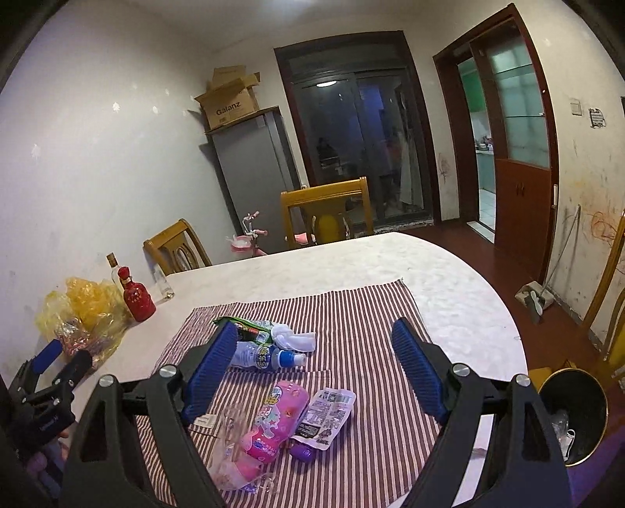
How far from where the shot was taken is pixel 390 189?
9.189 feet

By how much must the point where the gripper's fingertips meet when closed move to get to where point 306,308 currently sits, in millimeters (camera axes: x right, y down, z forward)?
(-24, 82, 427)

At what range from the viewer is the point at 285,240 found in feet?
6.868

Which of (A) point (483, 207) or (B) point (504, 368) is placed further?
(A) point (483, 207)

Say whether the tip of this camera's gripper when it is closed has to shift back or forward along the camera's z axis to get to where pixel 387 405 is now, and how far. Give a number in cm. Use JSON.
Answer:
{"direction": "forward", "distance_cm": 15.6}

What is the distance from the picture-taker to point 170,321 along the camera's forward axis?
2.050 feet

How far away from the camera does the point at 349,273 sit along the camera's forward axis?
653 mm

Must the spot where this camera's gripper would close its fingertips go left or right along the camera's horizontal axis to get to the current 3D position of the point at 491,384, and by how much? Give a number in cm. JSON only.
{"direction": "right", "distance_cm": 6.6}

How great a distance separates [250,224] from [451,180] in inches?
92.30

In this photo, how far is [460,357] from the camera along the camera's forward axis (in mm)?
316

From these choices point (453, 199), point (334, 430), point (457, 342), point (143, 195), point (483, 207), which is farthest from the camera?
point (483, 207)

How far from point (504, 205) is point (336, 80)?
218.4cm

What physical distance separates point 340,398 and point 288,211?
35.77 inches

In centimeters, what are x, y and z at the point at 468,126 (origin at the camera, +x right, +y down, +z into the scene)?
(179.3, -155.2, 207.4)

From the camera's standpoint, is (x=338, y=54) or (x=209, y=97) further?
(x=338, y=54)

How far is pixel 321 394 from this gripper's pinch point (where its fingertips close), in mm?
245

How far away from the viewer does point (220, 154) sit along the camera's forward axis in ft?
5.889

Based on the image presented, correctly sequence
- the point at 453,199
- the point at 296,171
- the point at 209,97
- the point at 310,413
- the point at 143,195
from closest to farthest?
1. the point at 310,413
2. the point at 143,195
3. the point at 209,97
4. the point at 296,171
5. the point at 453,199

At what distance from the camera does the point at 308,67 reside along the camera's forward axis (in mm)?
2086

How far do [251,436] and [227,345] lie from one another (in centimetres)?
22.9

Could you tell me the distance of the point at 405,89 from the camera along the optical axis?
2145 mm

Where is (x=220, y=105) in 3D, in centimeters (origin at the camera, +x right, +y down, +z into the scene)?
(-81.2, -129.8, 161.6)

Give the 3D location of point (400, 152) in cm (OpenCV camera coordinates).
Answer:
(102.7, -128.1, 257.3)

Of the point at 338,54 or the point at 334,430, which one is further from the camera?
the point at 338,54

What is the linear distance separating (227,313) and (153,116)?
1.434 m

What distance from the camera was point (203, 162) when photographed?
171.5cm

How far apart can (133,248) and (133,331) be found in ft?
1.763
